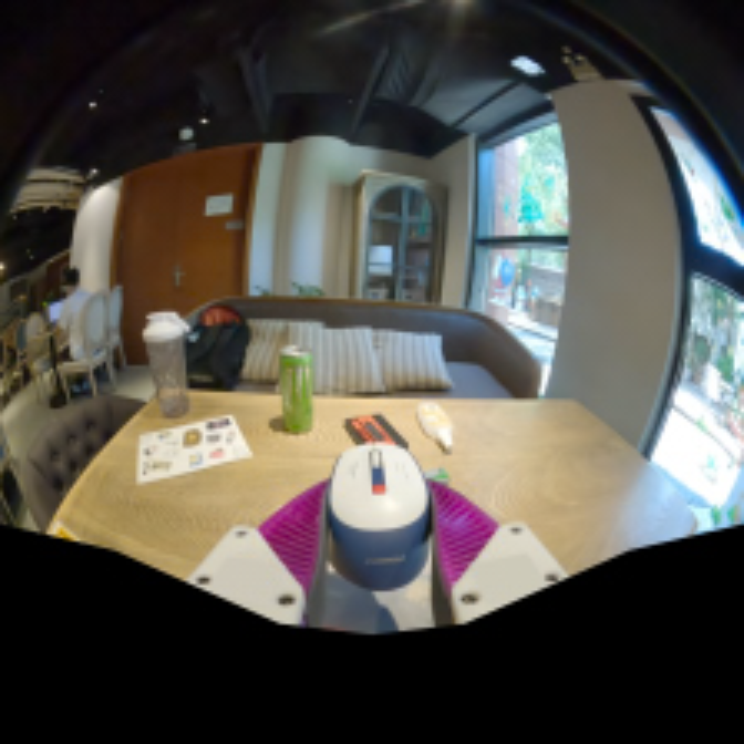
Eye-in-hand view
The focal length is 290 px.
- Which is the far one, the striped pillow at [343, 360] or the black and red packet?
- the striped pillow
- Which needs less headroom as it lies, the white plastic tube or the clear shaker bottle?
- the white plastic tube
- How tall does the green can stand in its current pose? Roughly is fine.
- roughly 15cm
